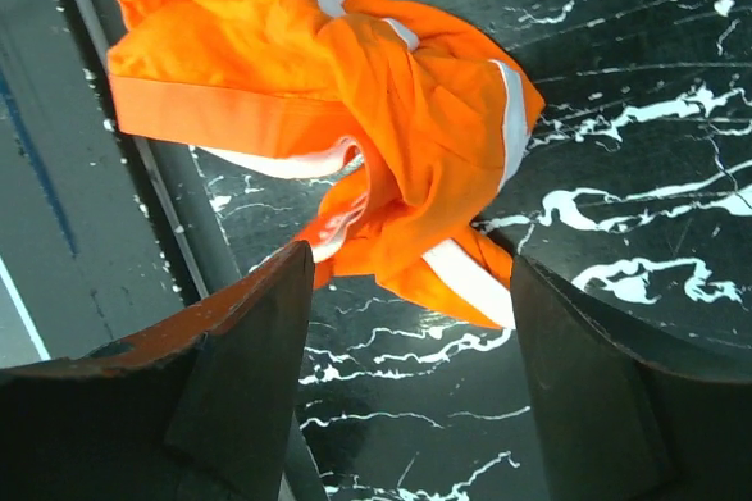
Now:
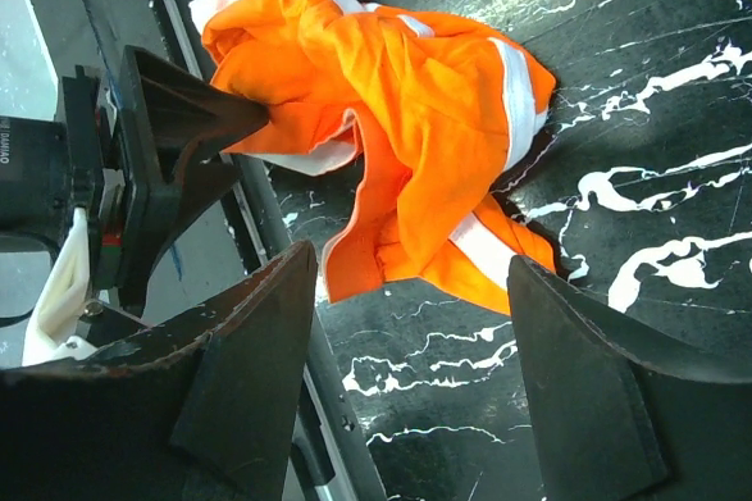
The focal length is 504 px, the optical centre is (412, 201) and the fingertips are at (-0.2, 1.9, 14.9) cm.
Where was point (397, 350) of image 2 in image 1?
[340, 342]
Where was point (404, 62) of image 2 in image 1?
[413, 90]
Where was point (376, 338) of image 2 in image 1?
[317, 330]
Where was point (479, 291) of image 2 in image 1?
[438, 298]
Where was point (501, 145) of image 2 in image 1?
[498, 179]
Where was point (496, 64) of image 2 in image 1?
[500, 93]
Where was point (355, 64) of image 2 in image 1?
[358, 90]
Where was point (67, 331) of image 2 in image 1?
out of view
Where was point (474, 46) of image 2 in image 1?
[480, 72]
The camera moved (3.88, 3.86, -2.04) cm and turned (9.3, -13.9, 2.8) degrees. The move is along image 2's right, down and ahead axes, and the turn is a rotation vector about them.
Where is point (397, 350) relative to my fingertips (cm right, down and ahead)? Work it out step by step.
Match in image 1: (340, 342)
Lens distortion: small
Without the rotation = (340, 342) rotated by (-9.3, 13.9, -2.8) degrees = (472, 435)
Parallax in y = 435 - 350 = 85 px
Pixels from centre = 435 - 201 = 234 px
Depth = (focal length * move down - pixels from centre * move ahead) / parallax = (504 * 3.86 - 234 * (-2.04)) / 85 = (1945.44 - (-477.36)) / 85 = 2422.8 / 85 = 28.5 cm
Right of the camera = (x - centre x) * depth / focal length = (397 - 412) * 28.5 / 504 = -0.8 cm
Down from the camera = (y - centre y) * depth / focal length = (350 - 201) * 28.5 / 504 = 8.4 cm
From the fingertips = (right, down, depth) - fingertips = (-0.8, 8.4, 28.5) - (-0.2, 1.9, 14.9) = (-0.6, 6.5, 13.6) cm
Between the fingers? no
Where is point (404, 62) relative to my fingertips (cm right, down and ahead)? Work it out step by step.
Match in image 1: (413, 90)
Lens distortion: small
Without the rotation = (413, 90) rotated by (-9.3, 13.9, -2.8) degrees = (533, 169)
Parallax in x = 533 - 404 = 129 px
Pixels from centre = 533 - 412 = 121 px
Depth = (focal length * move right - pixels from centre * move ahead) / parallax = (504 * 3.88 - 121 * (-2.04)) / 129 = (1955.52 - (-246.84)) / 129 = 2202.36 / 129 = 17.1 cm
Right of the camera = (x - centre x) * depth / focal length = (404 - 412) * 17.1 / 504 = -0.3 cm
Down from the camera = (y - centre y) * depth / focal length = (62 - 201) * 17.1 / 504 = -4.7 cm
From the fingertips = (right, down, depth) - fingertips = (-0.3, -4.7, 17.1) - (-0.2, 1.9, 14.9) = (-0.1, -6.6, 2.2) cm
Between the fingers? no
